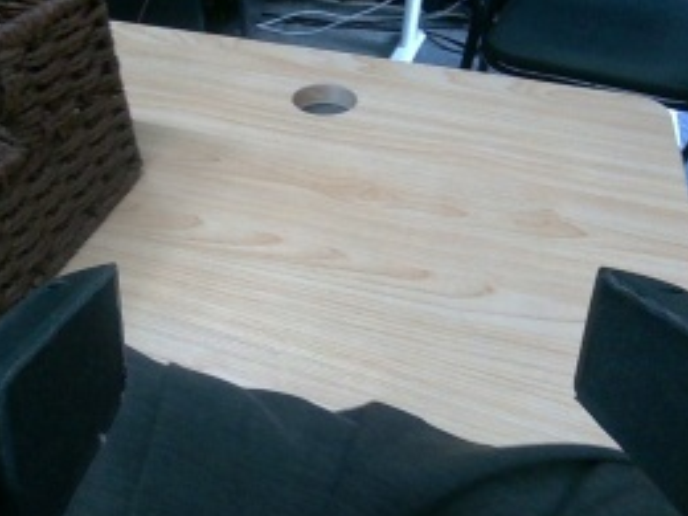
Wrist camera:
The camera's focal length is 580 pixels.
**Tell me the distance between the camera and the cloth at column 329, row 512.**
0.17 m.

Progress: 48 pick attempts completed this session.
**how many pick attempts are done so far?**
48 pick attempts

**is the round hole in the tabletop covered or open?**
Open, no cover

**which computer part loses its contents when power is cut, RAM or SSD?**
RAM

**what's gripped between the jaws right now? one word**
Nothing

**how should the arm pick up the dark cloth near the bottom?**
Pinch a raised fold gently and lift slowly so it doesn't snag.

